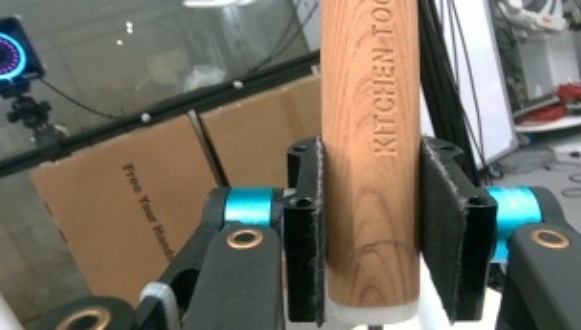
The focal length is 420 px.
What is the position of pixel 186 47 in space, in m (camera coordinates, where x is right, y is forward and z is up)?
(-0.552, 2.294, 0.638)

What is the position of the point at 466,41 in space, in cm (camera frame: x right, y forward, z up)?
(99.5, 225.2, 69.8)

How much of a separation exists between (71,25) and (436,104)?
1813 mm

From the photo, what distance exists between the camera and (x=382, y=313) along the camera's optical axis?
9.7cm

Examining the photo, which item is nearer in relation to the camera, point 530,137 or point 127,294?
point 127,294

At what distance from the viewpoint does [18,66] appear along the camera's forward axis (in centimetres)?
89.6

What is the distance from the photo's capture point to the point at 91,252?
179.3cm

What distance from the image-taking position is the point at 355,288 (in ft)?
0.323

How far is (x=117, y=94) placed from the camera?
7.244 ft

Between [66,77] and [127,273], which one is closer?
[127,273]

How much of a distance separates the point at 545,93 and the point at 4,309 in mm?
3309

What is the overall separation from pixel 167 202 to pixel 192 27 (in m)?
1.011

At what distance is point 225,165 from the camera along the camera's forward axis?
1.889 metres

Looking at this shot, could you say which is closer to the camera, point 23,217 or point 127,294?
point 127,294

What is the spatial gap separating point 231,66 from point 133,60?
504 millimetres

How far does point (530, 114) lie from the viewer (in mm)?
2596

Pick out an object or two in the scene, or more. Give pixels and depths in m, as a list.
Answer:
- handle [369, 119]: 0.096 m

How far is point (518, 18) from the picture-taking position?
7.729ft
